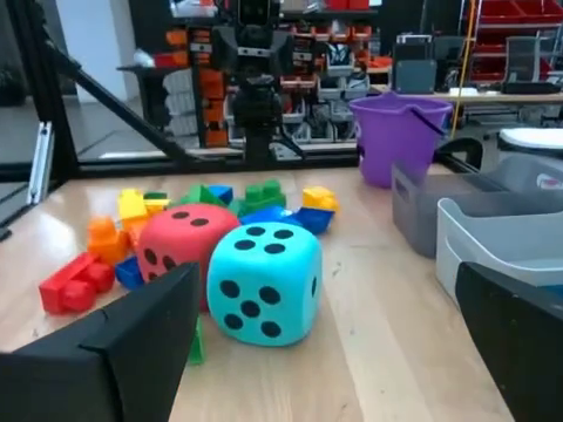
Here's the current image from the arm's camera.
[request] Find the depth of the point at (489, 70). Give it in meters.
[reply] 3.740 m
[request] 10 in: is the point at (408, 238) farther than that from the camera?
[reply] Yes
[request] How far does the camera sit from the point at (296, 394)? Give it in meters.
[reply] 0.263 m
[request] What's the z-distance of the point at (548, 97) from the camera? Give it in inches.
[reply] 85.6 in
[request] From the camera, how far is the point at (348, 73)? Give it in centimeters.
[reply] 218.0 cm
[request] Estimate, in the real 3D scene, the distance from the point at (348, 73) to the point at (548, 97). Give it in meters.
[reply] 1.192 m
